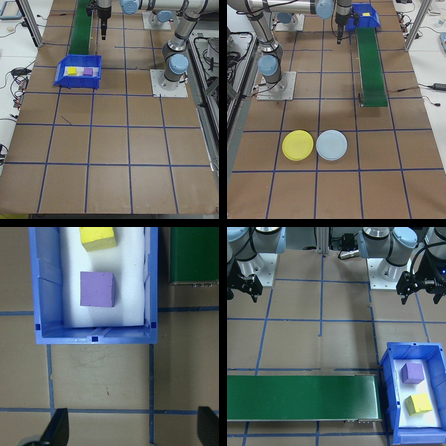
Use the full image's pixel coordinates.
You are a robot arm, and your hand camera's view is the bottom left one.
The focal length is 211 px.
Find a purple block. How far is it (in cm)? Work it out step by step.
Pixel: (97, 289)
Edges: (97, 272), (97, 307)
Span in pixels = 307 - 272 = 35 px
Physical span ≈ 6.3 cm
Depth = focal length · physical span / span in pixels = 211 · 6.3 / 35 = 38.0 cm
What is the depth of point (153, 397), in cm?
49.4
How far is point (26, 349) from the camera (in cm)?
50.6
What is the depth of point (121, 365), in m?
0.490
